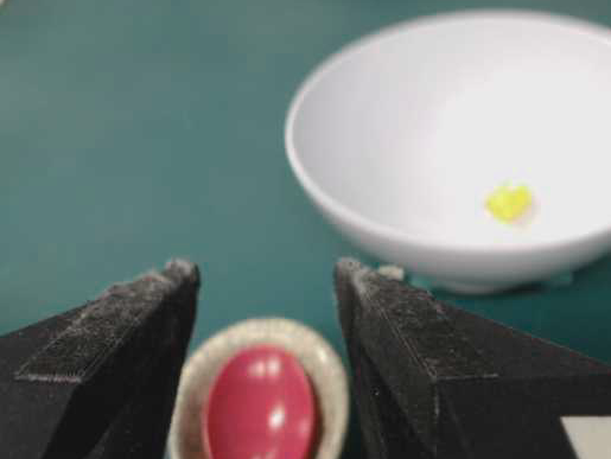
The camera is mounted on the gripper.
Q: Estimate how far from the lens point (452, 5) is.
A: Somewhere near 51.0 centimeters.
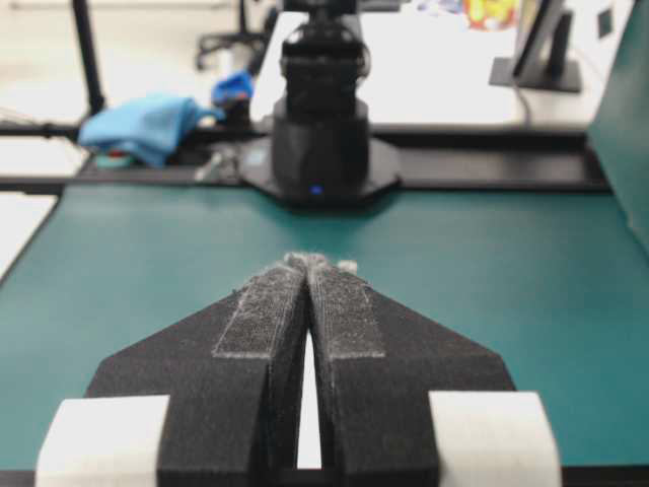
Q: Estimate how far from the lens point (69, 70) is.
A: Somewhere near 334.5 centimeters.
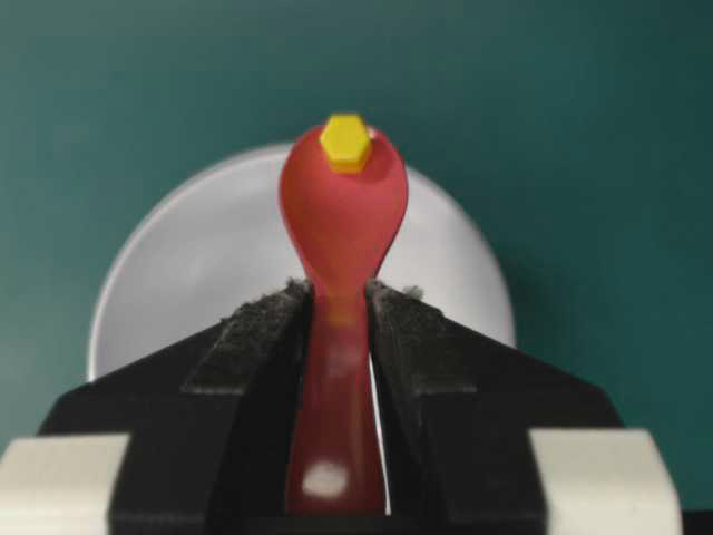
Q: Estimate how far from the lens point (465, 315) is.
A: Somewhere near 28.0 centimeters.
